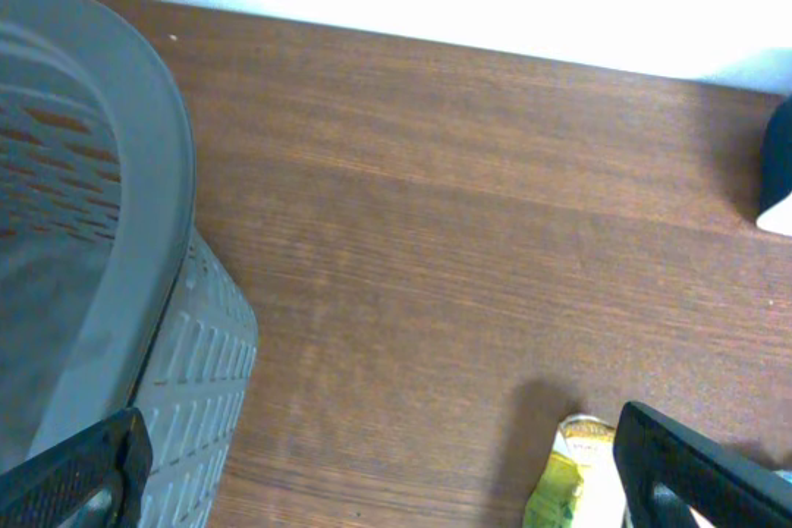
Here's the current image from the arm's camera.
The gripper's remaining advance to be level with the grey basket near column 47, row 220 is 26.3 cm.
In the photo, the grey basket near column 47, row 220 is found to the left of the gripper.
